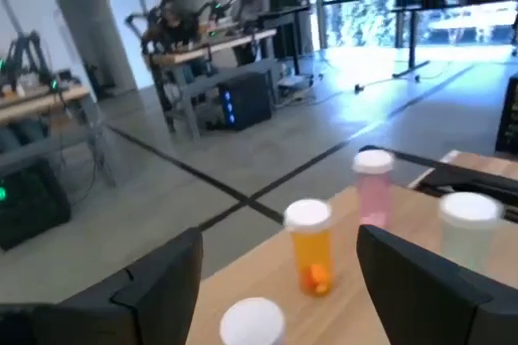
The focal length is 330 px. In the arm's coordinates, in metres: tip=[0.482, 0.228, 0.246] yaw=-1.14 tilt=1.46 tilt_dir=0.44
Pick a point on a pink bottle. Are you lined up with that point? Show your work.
Pink bottle: at (251, 327)
Going straight down, the gripper lands at: (290, 324)
Error right in the picture ≈ -0.016 m
Error up in the picture ≈ 0.001 m
Picture right, in the arm's axes = (cos(yaw), sin(yaw)) = (cos(-1.14), sin(-1.14)) = (0.418, -0.909)
Picture up, in the arm's axes = (-sin(yaw), cos(yaw)) = (0.909, 0.418)
Move = error right * picture right + error up * picture up = -0.016 * (0.418, -0.909) + 0.001 * (0.909, 0.418) = (-0.006, 0.015) m
Target = tip + move = (0.482, 0.228) + (-0.006, 0.015) = (0.476, 0.243) m
Distance to move = sqrt((-0.006)^2 + 0.015^2) = 0.016 m
Lined up (within 0.02 m)? 0.016 < 0.02, so yes
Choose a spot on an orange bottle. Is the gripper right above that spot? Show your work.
Orange bottle: at (308, 246)
Going straight down, the gripper lands at: (290, 324)
Error right in the picture ≈ 0.017 m
Error up in the picture ≈ 0.068 m
Picture right, in the arm's axes = (cos(yaw), sin(yaw)) = (cos(-1.14), sin(-1.14)) = (0.418, -0.909)
Picture up, in the arm's axes = (-sin(yaw), cos(yaw)) = (0.909, 0.418)
Move = error right * picture right + error up * picture up = 0.017 * (0.418, -0.909) + 0.068 * (0.909, 0.418) = (0.069, 0.013) m
Target = tip + move = (0.482, 0.228) + (0.069, 0.013) = (0.551, 0.241) m
Distance to move = sqrt(0.069^2 + 0.013^2) = 0.070 m
Lined up (within 0.02 m)? 0.070 >= 0.02, so no
